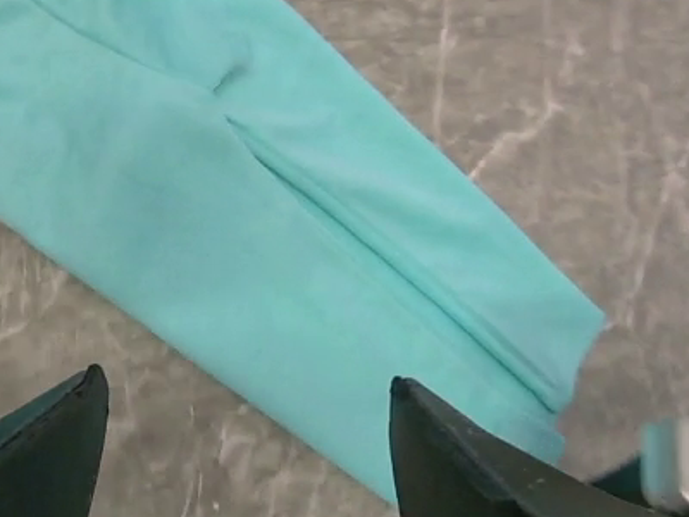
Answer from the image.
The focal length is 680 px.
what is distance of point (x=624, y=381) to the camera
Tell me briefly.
60.1 cm.
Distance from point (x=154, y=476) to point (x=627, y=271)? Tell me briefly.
Close to 45.8 cm.
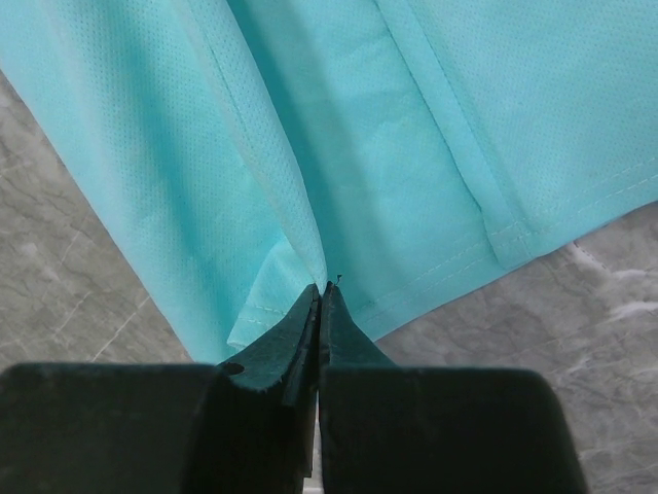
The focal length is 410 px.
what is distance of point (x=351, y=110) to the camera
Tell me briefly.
15.4 cm.
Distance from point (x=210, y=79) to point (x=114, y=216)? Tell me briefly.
Close to 7.2 cm.
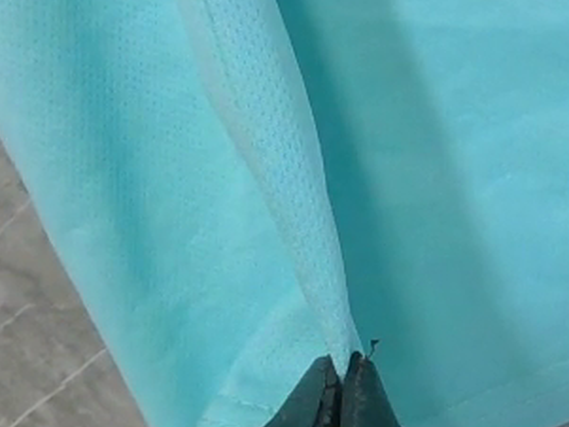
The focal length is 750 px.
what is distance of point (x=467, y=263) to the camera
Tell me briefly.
18.1 cm.
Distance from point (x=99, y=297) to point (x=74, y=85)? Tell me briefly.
Close to 5.2 cm.
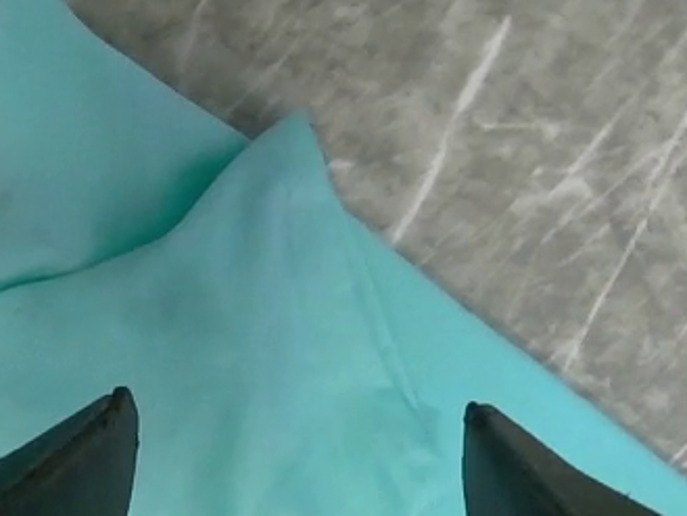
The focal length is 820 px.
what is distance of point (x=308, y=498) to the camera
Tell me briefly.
28.6 cm.
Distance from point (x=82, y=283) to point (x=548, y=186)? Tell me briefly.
Close to 16.7 cm.
